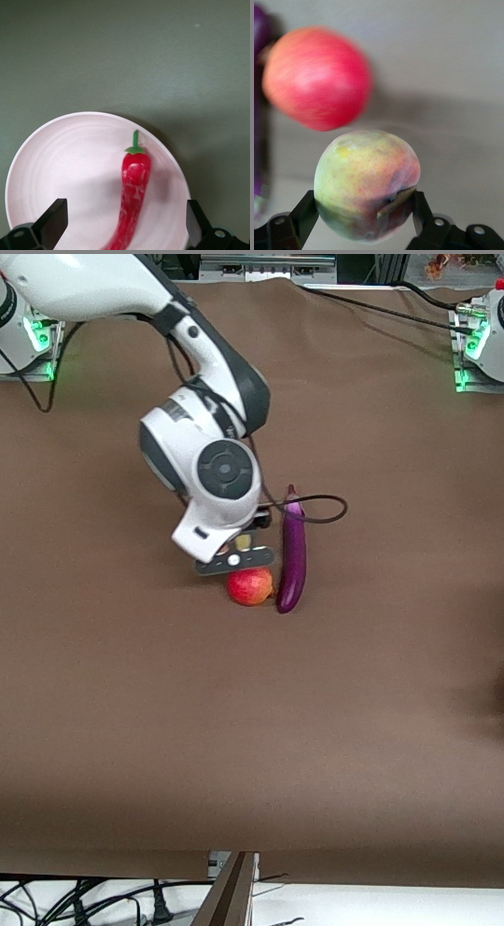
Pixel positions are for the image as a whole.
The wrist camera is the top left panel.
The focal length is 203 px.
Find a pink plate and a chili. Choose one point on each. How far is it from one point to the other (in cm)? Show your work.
Pink plate: at (66, 162), depth ~ 22.4 cm
Chili: at (131, 196), depth ~ 19.4 cm
Offset across the image ~ 7.9 cm
Depth offset = 22.4 - 19.4 = 3.0 cm
Straight-line distance = sqrt(offset across the image**2 + depth offset**2) = sqrt(7.9**2 + 3.0**2) = 8.5 cm
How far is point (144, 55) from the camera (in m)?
0.210
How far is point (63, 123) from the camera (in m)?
0.209
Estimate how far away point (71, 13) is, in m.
0.218
